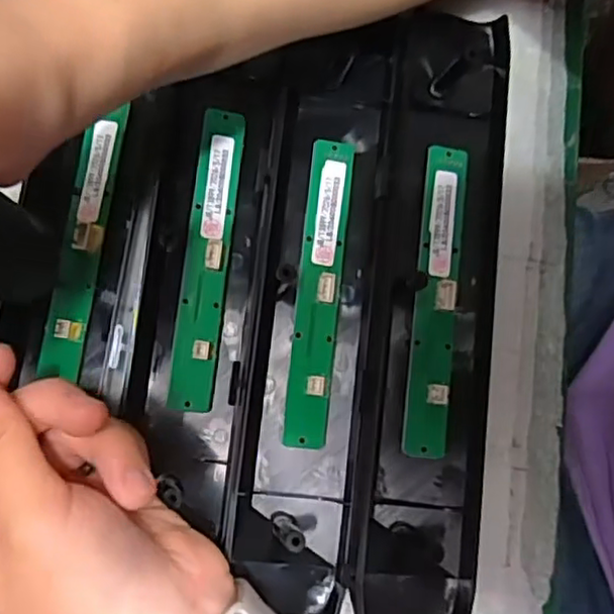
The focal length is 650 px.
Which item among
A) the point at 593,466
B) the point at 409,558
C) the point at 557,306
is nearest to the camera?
the point at 409,558

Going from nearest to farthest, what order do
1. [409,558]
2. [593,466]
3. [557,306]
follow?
[409,558], [557,306], [593,466]

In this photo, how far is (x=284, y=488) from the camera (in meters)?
0.28

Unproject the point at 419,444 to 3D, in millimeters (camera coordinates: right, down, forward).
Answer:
(48, 58, 275)

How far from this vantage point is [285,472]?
0.28m

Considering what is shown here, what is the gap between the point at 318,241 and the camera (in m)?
0.29

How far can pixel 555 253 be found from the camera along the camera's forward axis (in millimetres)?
306

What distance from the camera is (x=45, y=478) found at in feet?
0.63

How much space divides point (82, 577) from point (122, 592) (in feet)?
0.04

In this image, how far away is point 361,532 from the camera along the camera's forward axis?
0.27 meters

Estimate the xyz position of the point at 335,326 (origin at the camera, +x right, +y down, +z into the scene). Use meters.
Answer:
(0.013, 0.009, 0.286)

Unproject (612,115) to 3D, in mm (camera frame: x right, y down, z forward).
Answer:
(412, -258, 885)

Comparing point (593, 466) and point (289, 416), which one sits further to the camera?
point (593, 466)

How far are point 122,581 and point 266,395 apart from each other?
4.61 inches

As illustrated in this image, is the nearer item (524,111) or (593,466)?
(524,111)

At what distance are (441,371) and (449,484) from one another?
48 mm

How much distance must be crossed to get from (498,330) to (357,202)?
0.286 ft

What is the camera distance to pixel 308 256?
0.960 feet

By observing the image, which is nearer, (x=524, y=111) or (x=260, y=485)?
(x=260, y=485)

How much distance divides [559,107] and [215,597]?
266mm

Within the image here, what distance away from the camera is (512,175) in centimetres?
30.9

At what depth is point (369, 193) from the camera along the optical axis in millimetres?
307

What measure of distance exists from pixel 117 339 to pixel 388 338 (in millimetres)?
123
